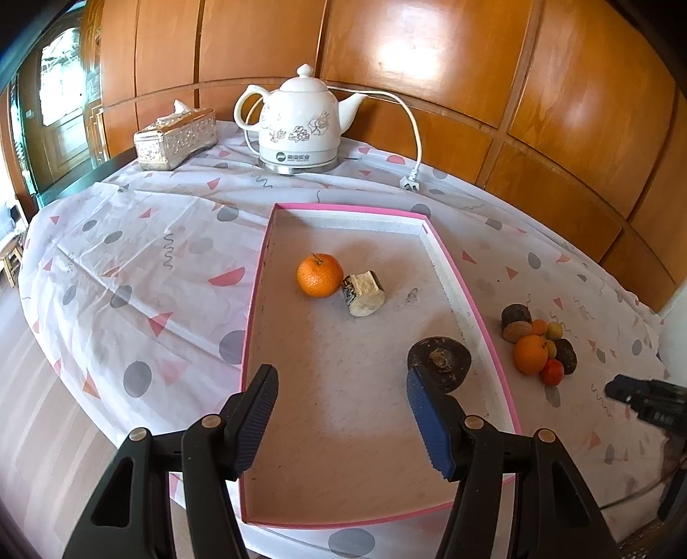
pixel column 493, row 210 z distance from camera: 0.424 metres
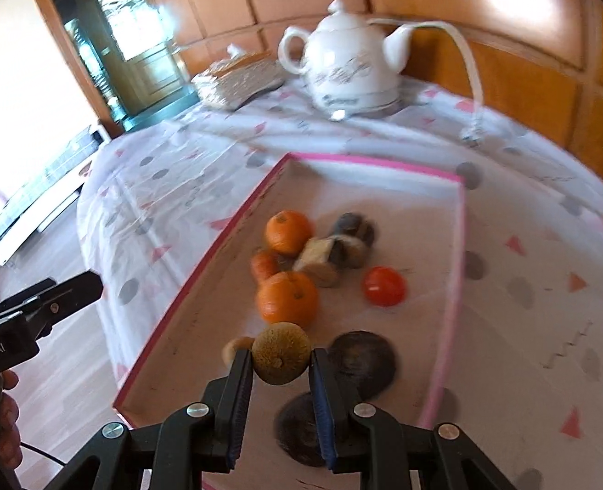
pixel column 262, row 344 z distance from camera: 0.108 metres
